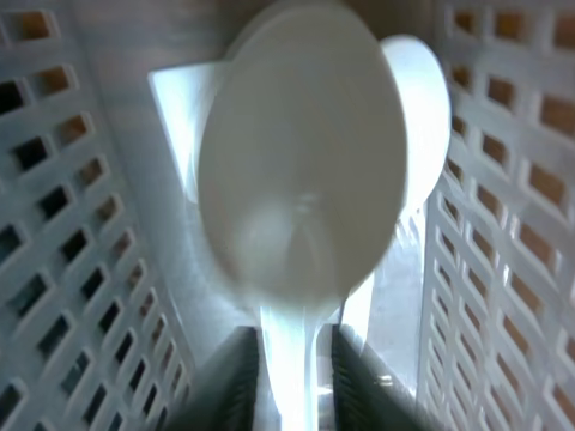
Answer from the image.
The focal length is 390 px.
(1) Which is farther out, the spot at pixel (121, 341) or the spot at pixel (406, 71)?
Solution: The spot at pixel (121, 341)
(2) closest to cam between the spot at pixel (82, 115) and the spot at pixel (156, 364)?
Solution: The spot at pixel (82, 115)
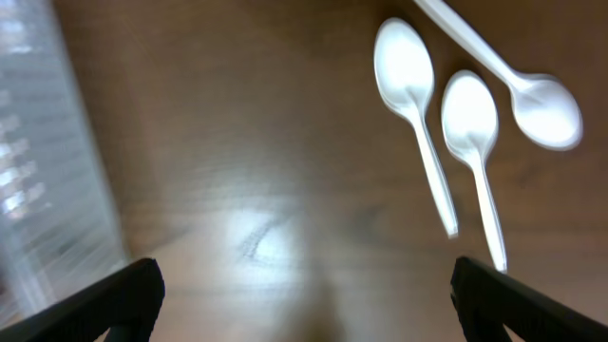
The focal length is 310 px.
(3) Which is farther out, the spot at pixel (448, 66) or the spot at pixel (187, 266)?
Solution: The spot at pixel (187, 266)
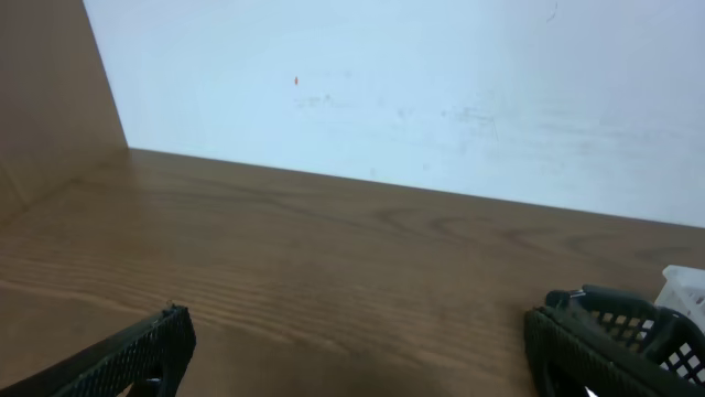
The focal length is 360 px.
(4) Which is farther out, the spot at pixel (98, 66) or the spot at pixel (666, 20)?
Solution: The spot at pixel (98, 66)
